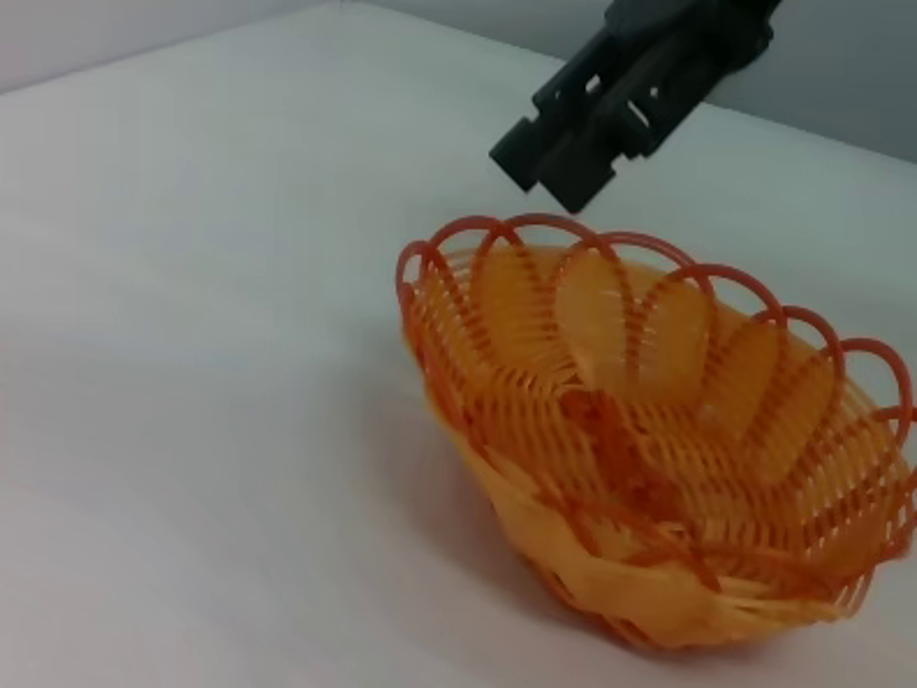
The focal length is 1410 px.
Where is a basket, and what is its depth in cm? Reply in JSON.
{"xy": [663, 448], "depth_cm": 39.2}
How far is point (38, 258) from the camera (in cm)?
45.3
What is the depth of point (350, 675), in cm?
30.5
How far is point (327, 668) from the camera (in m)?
0.30
